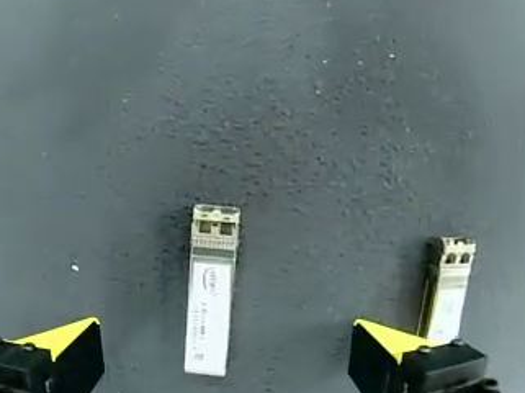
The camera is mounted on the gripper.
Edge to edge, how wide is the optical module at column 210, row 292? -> 1.4 centimetres
